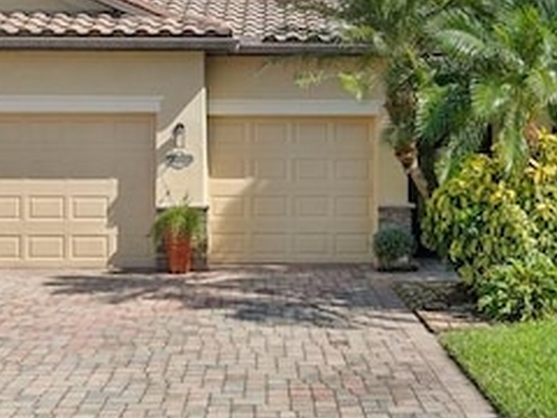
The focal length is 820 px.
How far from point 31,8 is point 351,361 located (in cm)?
905

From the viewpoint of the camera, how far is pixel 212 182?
13.3 meters

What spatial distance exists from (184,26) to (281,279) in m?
4.10

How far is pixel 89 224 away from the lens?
42.5ft

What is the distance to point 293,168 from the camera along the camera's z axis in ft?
43.9

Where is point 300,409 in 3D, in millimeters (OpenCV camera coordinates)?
(163, 1480, 6231)

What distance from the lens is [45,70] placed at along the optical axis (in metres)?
12.7

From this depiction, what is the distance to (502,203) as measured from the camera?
9087mm

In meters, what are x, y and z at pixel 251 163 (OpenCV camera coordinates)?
(-0.43, -0.75, 13.35)

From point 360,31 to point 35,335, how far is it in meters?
5.10

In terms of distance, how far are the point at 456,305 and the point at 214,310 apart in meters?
2.85

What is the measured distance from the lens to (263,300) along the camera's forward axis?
1033 cm

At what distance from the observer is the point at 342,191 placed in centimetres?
1341

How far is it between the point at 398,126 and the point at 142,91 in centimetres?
445

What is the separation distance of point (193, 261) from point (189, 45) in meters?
3.29

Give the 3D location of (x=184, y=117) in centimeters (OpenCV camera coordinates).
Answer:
(-146, -144, 1270)

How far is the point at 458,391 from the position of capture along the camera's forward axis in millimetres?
6695

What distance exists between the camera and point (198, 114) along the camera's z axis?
12.7 m
